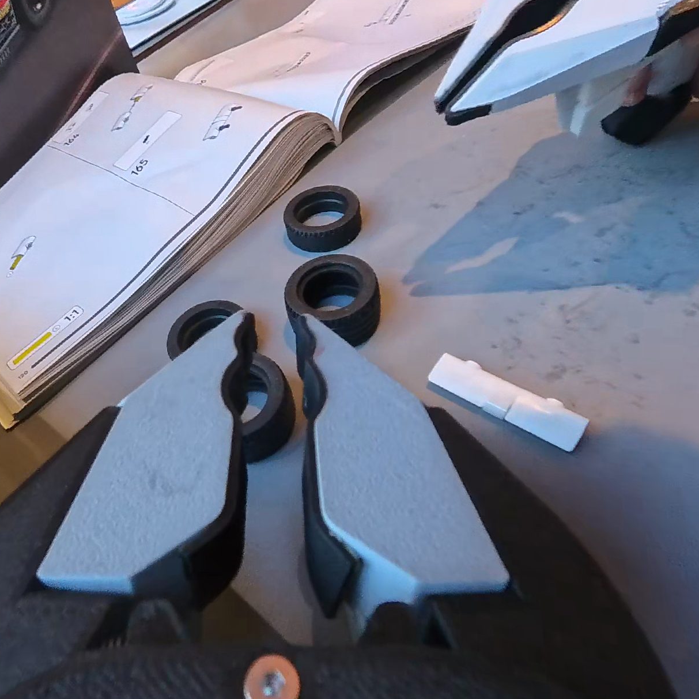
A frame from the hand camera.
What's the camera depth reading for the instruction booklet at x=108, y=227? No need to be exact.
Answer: Looks like 10 inches.
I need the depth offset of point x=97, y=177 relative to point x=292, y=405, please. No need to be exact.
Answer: 4 inches, approximately.
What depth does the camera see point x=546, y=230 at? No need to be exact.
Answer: 10 inches.
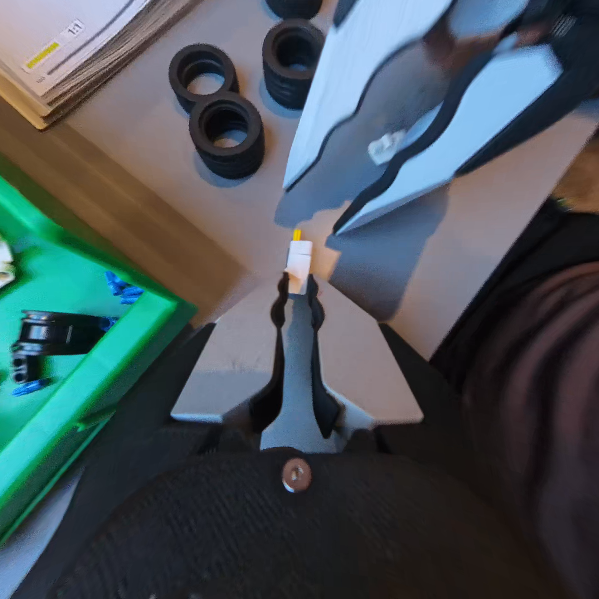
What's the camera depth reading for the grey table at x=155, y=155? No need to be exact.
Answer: Looks like 7 inches.
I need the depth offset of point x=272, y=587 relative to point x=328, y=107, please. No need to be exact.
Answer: -3 inches, approximately.
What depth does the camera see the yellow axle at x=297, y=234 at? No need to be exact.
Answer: 6 inches.
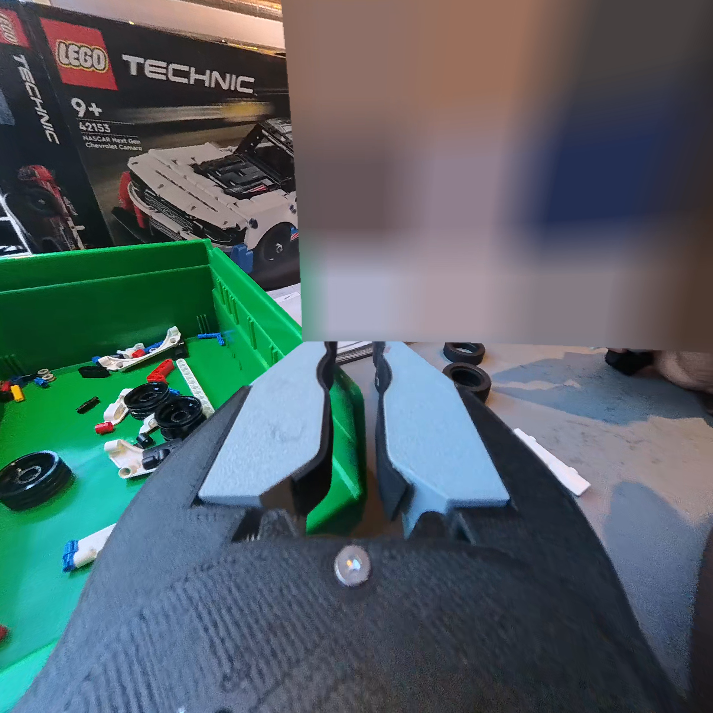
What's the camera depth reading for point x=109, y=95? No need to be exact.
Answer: Looks like 11 inches.
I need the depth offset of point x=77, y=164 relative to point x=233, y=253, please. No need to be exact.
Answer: -5 inches, approximately.
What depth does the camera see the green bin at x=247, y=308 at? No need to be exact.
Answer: 9 inches.
